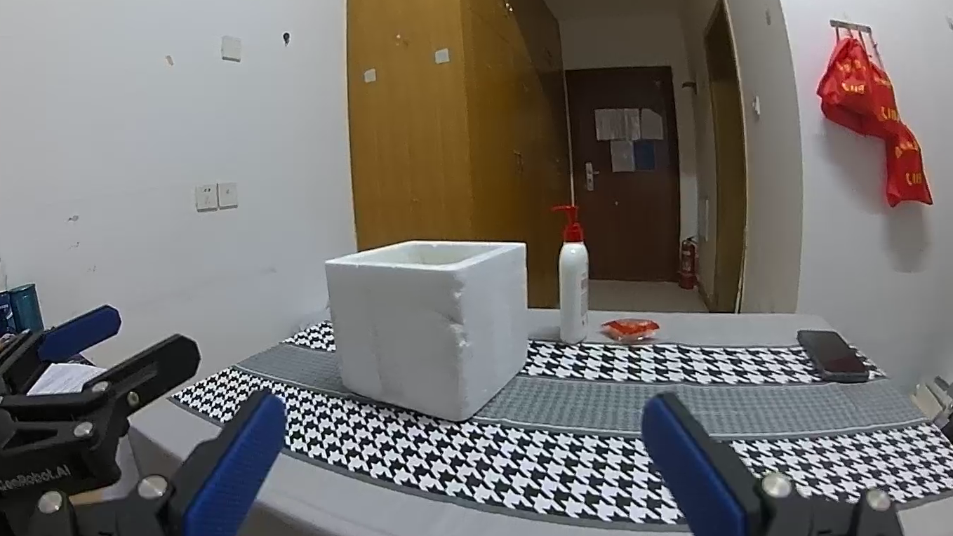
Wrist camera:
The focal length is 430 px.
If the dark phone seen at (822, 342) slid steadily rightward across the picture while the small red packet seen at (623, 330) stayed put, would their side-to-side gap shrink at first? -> No
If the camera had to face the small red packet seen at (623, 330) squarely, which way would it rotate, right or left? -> Right
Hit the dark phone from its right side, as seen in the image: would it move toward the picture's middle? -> Yes
